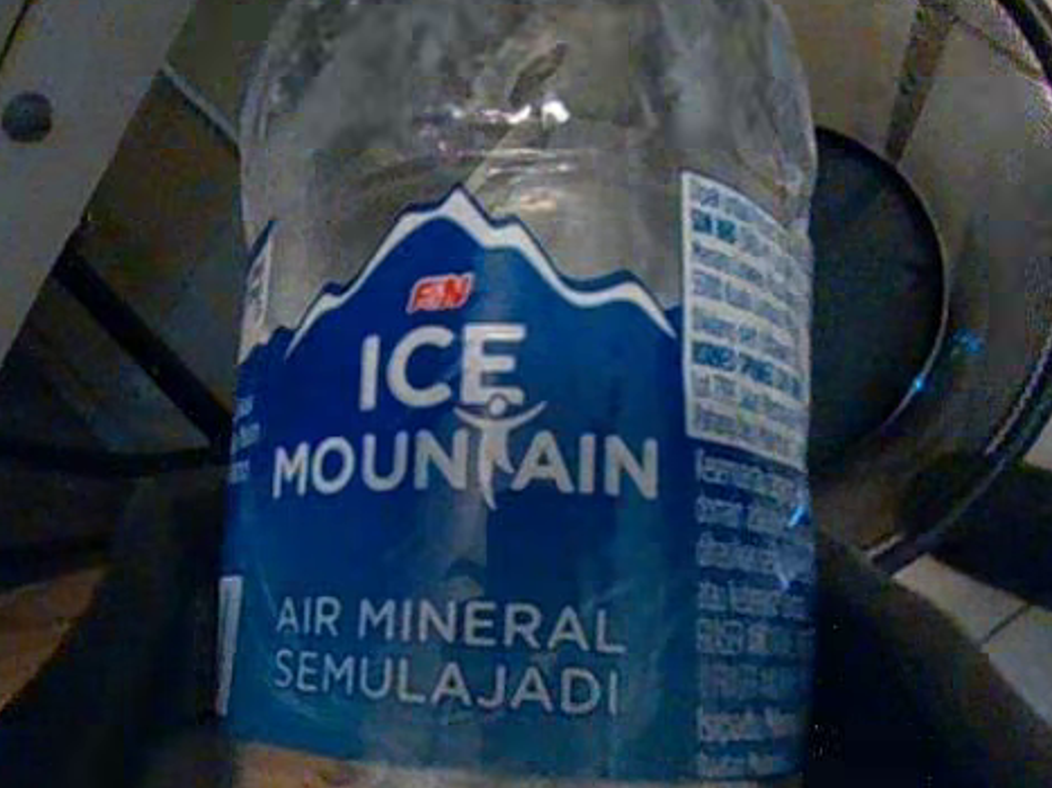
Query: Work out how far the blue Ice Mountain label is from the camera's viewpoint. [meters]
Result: 0.063
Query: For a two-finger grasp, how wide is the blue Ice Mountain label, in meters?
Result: 0.047
